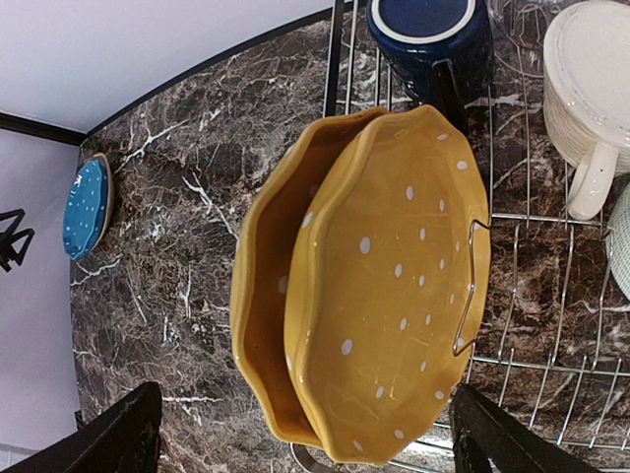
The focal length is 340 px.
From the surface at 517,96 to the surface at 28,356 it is 994mm.
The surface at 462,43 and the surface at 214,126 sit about 336mm from each other.
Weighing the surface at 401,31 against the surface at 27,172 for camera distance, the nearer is the surface at 401,31.
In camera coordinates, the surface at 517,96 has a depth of 236mm.
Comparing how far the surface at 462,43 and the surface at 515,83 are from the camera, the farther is the surface at 515,83.
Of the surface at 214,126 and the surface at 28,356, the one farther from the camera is the surface at 28,356.
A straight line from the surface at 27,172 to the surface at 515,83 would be 933mm long.
